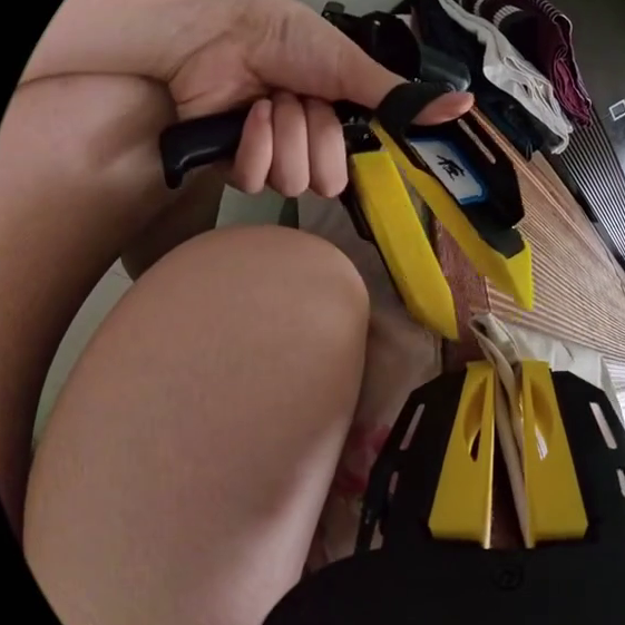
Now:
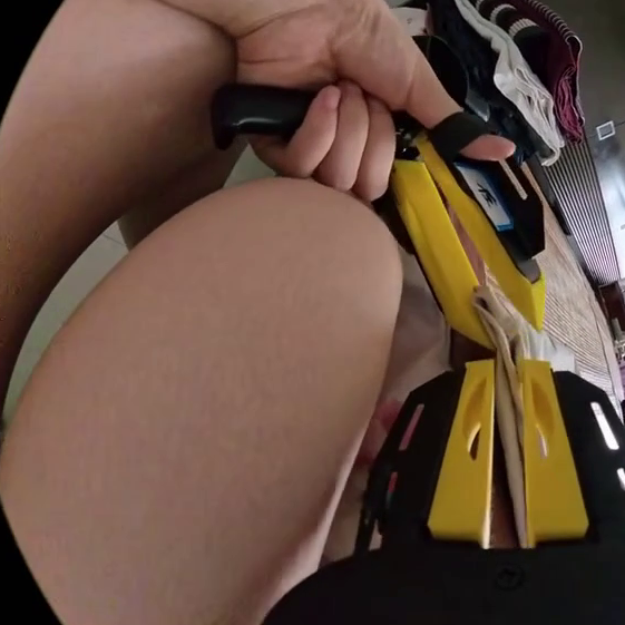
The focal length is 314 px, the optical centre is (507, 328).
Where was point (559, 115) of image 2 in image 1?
[562, 99]
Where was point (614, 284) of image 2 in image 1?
out of view
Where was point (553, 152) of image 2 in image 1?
[561, 138]
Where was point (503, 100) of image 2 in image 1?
[498, 93]
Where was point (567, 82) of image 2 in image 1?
[563, 64]
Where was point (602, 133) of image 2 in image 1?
[615, 113]
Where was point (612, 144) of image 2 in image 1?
out of view
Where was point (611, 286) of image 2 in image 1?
out of view
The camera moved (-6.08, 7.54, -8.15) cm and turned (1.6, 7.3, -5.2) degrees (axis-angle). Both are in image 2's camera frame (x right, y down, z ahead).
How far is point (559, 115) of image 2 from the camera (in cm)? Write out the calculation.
Match in image 1: (562, 99)
Lens distortion: too large to triangulate
Depth ≈ 110.9 cm
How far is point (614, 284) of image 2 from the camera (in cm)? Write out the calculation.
Match in image 1: out of view, so can't triangulate
Depth ≈ 487.0 cm
